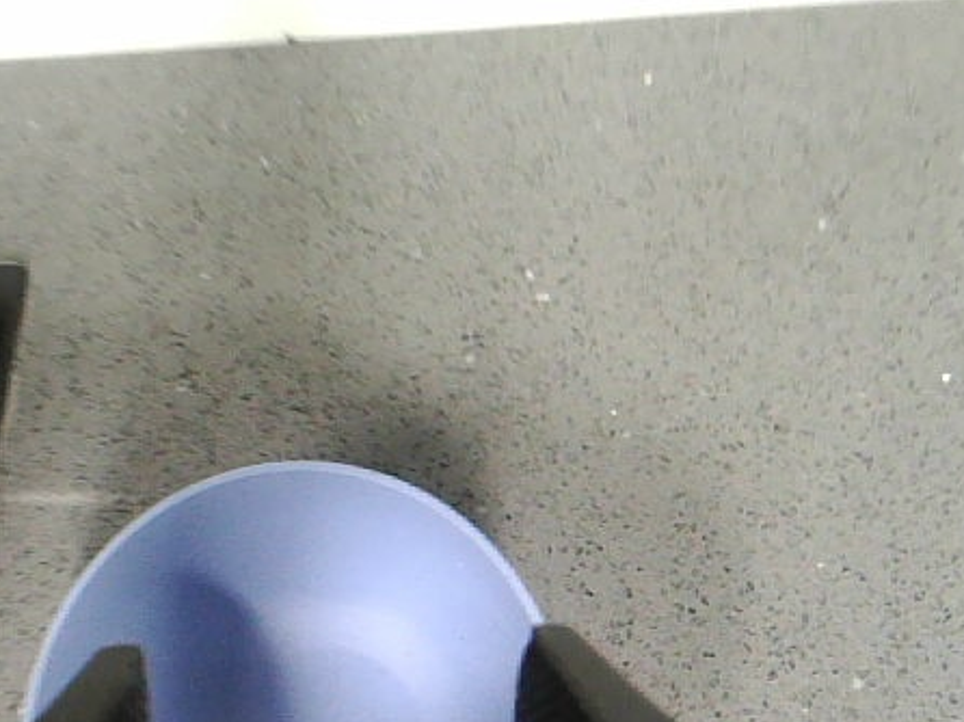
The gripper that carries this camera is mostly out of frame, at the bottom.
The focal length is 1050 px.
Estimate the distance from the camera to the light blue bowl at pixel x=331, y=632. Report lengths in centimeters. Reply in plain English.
Looks like 35.2 cm.

